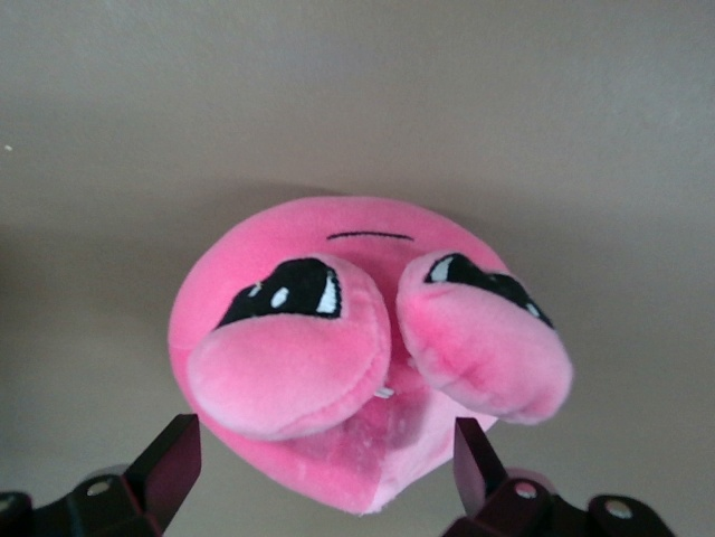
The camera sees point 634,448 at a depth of 34.6 centimetres.
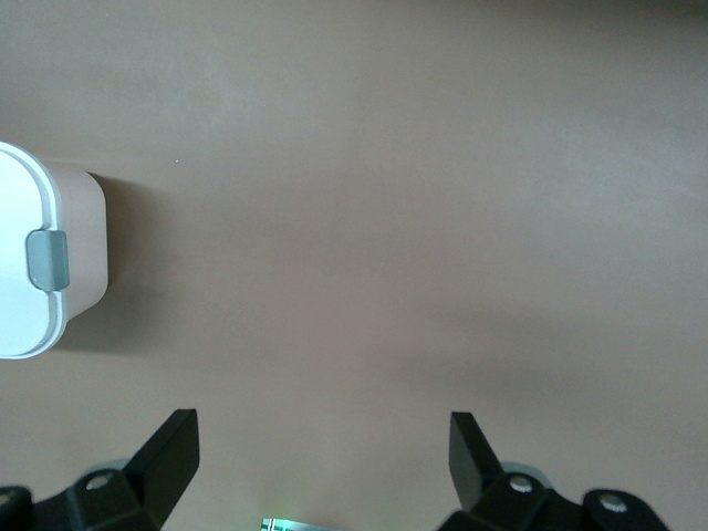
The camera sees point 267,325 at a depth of 62.5 centimetres.
